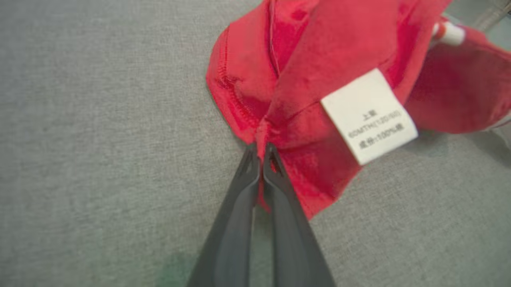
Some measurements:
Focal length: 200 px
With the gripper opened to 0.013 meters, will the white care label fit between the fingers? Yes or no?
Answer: no
